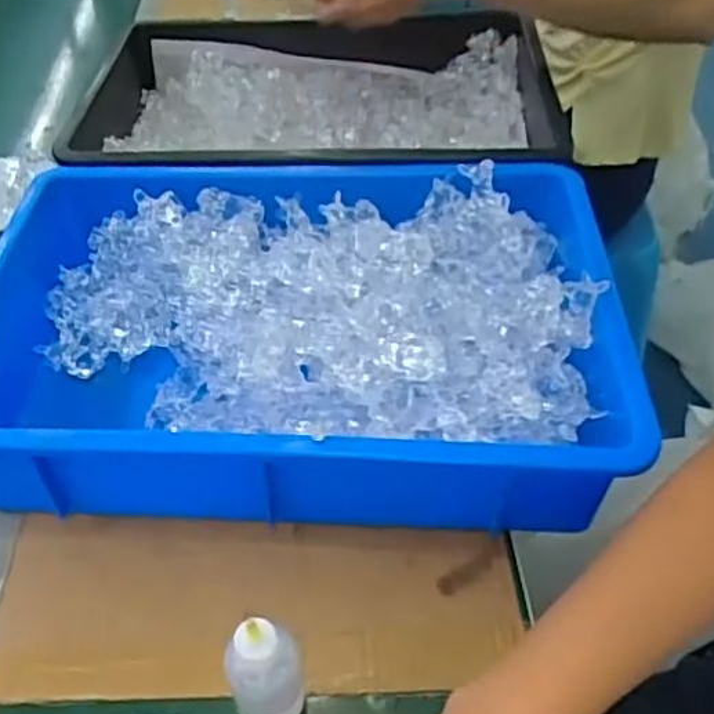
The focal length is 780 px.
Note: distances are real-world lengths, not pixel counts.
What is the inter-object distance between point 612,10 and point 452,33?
6.38 inches

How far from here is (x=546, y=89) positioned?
2.429 feet

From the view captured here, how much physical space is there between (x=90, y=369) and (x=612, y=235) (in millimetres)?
750

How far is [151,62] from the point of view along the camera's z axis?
0.814 m

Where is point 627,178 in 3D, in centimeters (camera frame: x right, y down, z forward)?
(33.3, -22.1, 99.0)

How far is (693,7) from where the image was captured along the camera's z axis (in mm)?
685

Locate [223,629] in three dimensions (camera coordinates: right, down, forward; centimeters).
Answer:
(-7.6, 15.4, 44.3)

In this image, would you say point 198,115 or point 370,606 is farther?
point 198,115

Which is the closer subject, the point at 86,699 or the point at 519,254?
the point at 86,699

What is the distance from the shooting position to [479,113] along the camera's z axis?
75.5 centimetres

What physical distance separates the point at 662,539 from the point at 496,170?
310 millimetres

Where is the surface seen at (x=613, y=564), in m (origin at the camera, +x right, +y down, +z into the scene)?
(0.117, 0.095, 0.373)

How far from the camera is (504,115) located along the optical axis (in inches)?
29.83

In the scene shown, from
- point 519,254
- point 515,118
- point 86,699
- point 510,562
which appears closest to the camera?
point 86,699

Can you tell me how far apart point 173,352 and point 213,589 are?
178 mm

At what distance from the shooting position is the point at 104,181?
0.598 m

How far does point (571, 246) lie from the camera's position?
0.585m

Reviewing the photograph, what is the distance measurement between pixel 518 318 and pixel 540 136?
0.306 meters

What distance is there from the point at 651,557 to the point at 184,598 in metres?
0.255

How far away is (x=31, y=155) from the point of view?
74.7cm

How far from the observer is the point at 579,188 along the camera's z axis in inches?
22.98

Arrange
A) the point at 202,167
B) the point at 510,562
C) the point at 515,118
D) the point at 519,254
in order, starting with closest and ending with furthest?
the point at 510,562 < the point at 519,254 < the point at 202,167 < the point at 515,118

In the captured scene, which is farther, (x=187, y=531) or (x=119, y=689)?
(x=187, y=531)
